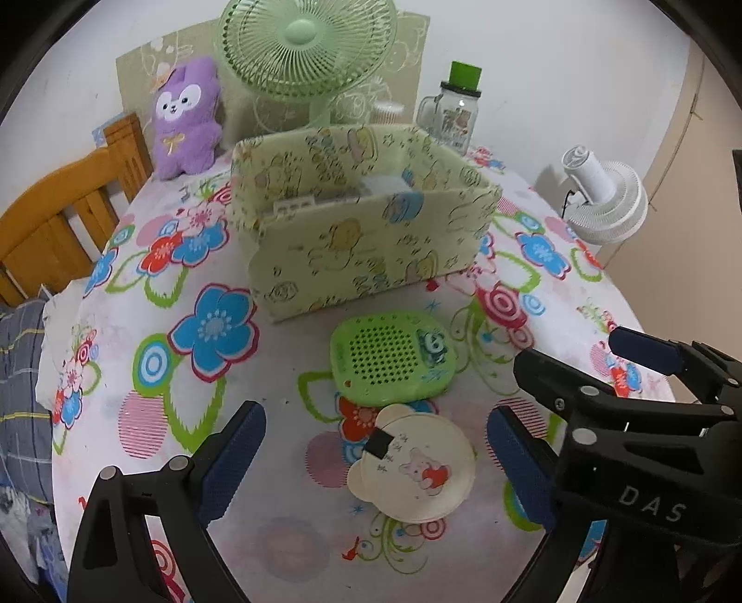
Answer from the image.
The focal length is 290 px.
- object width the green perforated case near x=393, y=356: 92 mm.
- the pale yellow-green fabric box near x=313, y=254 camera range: 171 mm.
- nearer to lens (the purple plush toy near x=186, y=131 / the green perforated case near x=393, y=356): The green perforated case.
